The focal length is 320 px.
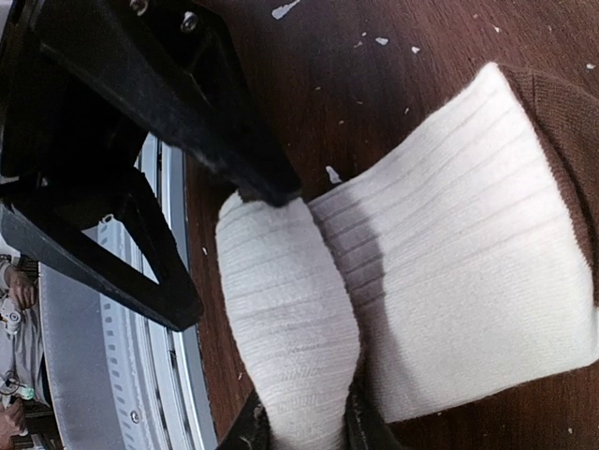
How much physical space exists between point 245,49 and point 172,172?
85 mm

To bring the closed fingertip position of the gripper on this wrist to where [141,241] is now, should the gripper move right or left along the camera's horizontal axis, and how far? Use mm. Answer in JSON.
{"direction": "left", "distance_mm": 64}

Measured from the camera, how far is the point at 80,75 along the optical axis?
0.05m

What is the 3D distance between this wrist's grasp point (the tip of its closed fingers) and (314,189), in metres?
0.07

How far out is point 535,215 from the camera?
6.1 centimetres

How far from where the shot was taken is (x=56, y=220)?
83 millimetres

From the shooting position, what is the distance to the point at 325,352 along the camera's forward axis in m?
0.07

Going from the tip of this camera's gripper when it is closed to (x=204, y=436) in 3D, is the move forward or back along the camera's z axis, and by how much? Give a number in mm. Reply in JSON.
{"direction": "forward", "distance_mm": 51}

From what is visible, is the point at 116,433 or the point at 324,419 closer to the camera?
the point at 324,419

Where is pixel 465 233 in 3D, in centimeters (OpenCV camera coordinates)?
(4.2, 0.3, 7.5)

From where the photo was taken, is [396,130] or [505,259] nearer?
[505,259]

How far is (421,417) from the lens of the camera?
3.33 inches

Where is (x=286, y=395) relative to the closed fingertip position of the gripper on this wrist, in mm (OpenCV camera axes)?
(-5, -15, -26)

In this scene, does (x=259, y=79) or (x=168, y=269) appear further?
(x=259, y=79)

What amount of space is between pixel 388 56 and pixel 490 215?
0.233 ft

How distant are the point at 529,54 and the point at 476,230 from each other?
0.06 m

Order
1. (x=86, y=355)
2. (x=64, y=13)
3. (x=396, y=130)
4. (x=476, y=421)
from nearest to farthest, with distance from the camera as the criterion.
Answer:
(x=64, y=13) < (x=476, y=421) < (x=396, y=130) < (x=86, y=355)

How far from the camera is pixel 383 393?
8.4 centimetres

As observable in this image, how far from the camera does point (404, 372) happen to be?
82 mm

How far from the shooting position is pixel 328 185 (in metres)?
0.12

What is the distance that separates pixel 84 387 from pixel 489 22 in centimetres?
44.3

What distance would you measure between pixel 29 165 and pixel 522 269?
14.9cm

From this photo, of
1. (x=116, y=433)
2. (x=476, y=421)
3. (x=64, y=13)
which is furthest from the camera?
(x=116, y=433)

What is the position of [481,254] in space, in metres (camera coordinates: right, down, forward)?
(0.045, 0.008, 0.072)

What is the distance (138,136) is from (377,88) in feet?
0.33

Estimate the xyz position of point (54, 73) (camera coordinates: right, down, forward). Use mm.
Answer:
(-73, -43, 66)

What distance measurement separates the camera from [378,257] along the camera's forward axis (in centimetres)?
9.2
